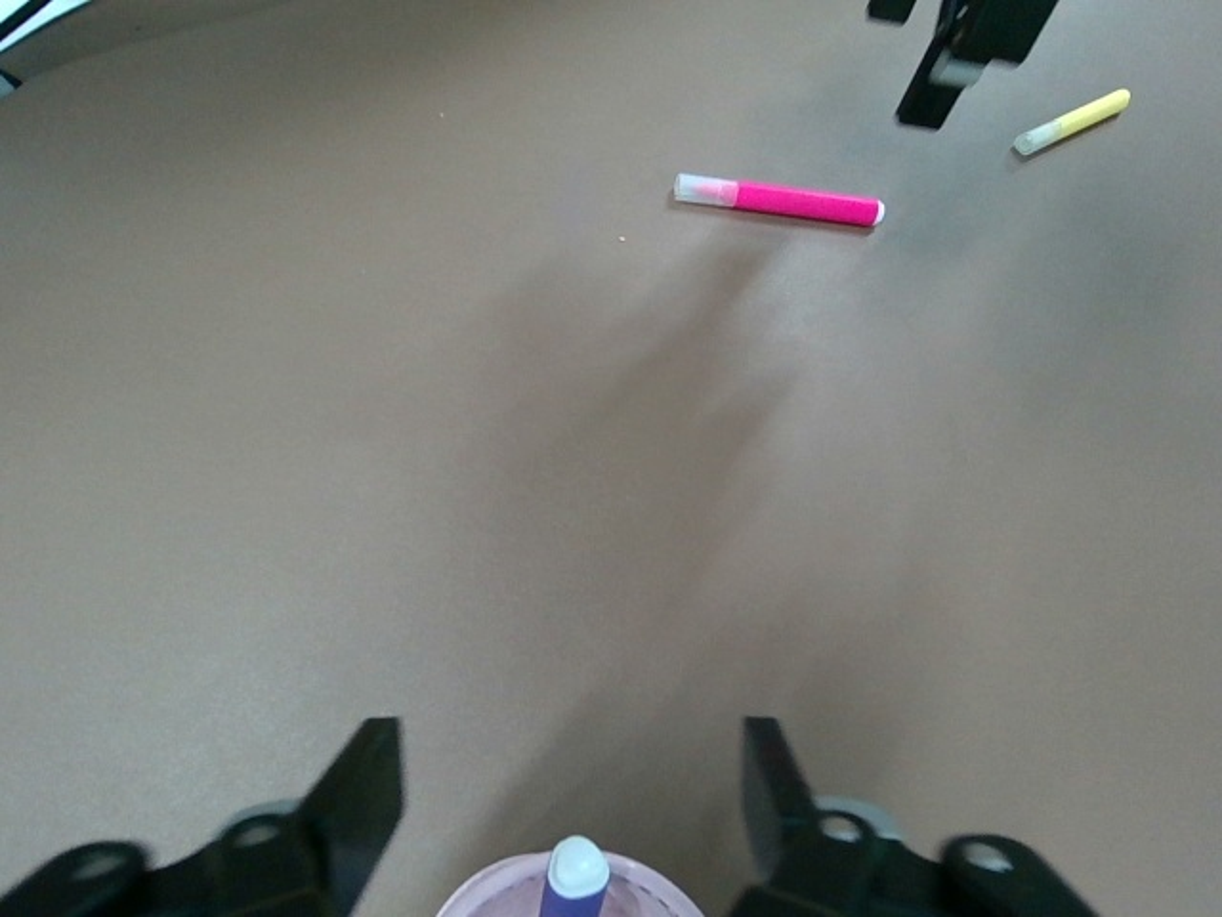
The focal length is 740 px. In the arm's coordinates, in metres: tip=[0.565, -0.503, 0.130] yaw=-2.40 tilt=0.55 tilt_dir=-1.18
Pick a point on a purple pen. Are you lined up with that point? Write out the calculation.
Purple pen: at (579, 870)
Spot straight below the gripper: (522, 770)
Error right in the picture ≈ 0.008 m
Error up in the picture ≈ -0.027 m
Picture right, in the arm's axes = (cos(yaw), sin(yaw)) = (cos(-2.40), sin(-2.40)) = (-0.737, -0.675)
Picture up, in the arm's axes = (-sin(yaw), cos(yaw)) = (0.675, -0.737)
Move = error right * picture right + error up * picture up = 0.008 * (-0.737, -0.675) + (-0.027) * (0.675, -0.737) = (-0.024, 0.014) m
Target = tip + move = (0.565, -0.503) + (-0.024, 0.014) = (0.541, -0.489) m
Distance to move = sqrt((-0.024)^2 + 0.014^2) = 0.028 m
Lined up (within 0.02 m)? 0.028 >= 0.02, so no
